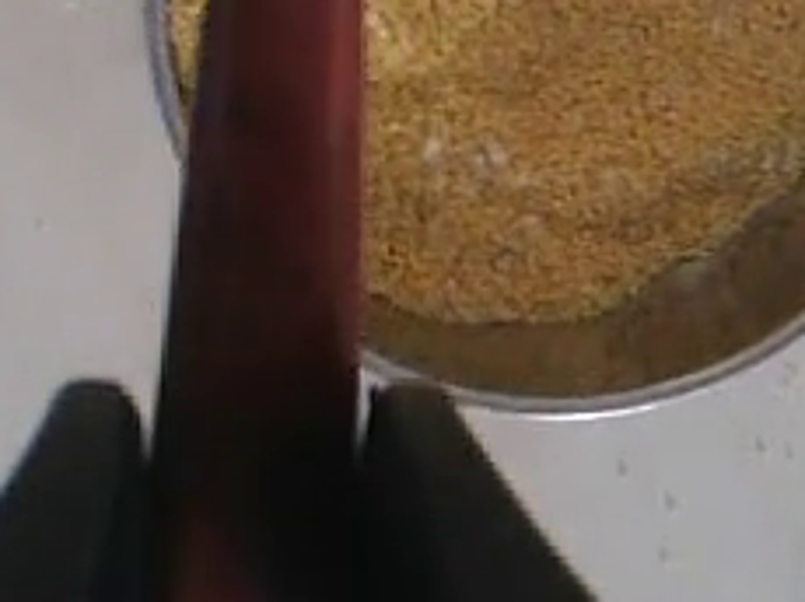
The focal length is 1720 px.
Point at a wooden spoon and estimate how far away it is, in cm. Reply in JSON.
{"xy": [260, 327], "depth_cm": 10.7}
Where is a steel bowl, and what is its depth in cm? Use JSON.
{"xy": [736, 302], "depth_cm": 29.2}
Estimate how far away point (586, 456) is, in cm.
35.0
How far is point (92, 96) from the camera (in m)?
0.324
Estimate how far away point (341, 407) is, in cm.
10.8
